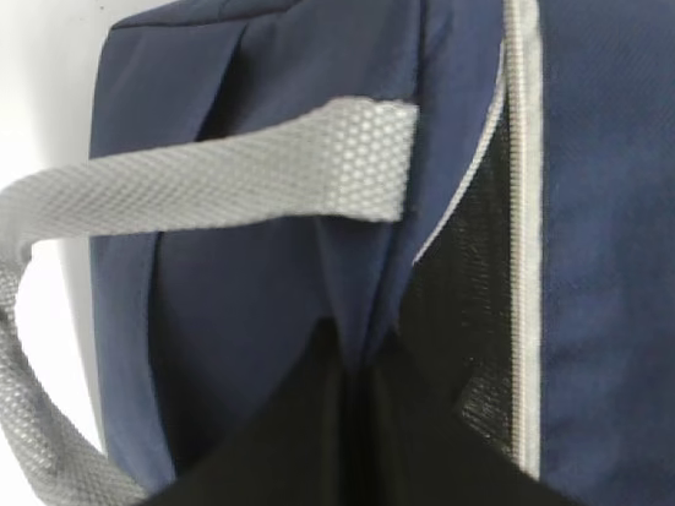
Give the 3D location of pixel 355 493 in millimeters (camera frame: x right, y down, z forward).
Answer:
(3, 37, 97)

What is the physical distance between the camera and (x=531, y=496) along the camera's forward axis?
0.209ft

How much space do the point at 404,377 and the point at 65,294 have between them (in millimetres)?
247

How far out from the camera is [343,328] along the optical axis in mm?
107

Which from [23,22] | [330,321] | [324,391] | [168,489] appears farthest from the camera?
[23,22]

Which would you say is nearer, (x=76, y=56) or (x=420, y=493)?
(x=420, y=493)

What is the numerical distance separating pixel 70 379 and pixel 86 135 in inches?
4.67

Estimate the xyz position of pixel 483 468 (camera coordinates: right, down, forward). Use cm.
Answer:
(1.7, 2.4, 7.0)

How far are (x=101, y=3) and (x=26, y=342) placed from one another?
0.544 ft

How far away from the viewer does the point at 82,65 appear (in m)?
0.288

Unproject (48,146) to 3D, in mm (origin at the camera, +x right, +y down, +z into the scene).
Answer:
(-137, -51, 287)

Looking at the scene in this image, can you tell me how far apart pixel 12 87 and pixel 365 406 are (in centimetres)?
25.8

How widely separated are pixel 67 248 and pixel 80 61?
8.9 centimetres

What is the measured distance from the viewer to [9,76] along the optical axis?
10.94 inches

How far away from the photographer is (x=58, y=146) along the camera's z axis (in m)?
0.288

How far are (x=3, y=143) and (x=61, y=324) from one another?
0.089 meters

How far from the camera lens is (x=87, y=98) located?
0.290 metres

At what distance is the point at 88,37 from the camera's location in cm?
28.7

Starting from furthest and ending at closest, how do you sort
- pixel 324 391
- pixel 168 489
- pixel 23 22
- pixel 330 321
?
pixel 23 22, pixel 330 321, pixel 324 391, pixel 168 489

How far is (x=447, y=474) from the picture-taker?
0.068 meters

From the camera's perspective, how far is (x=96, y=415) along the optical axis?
1.004 ft

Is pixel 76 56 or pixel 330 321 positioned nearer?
pixel 330 321

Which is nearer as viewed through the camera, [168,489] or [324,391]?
[168,489]
